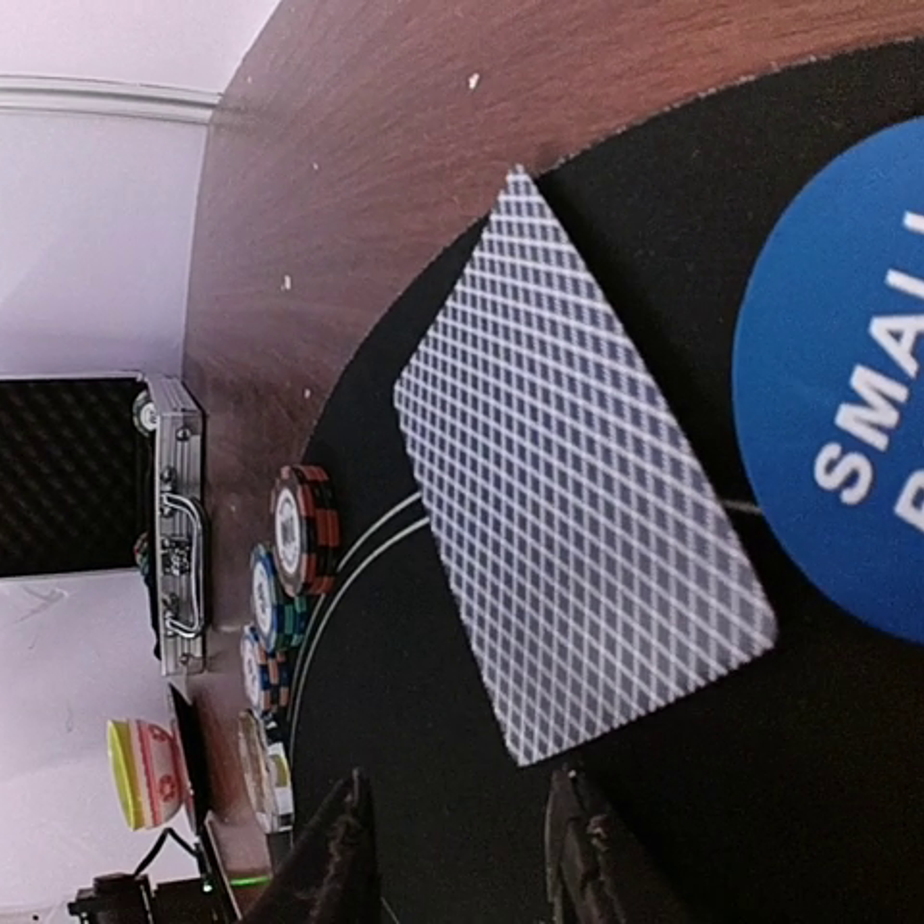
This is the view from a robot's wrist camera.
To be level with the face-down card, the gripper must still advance 0.8 in.
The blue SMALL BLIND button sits 3.3 in from the gripper's fingertips.
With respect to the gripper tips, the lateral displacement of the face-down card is 0.6 in right.
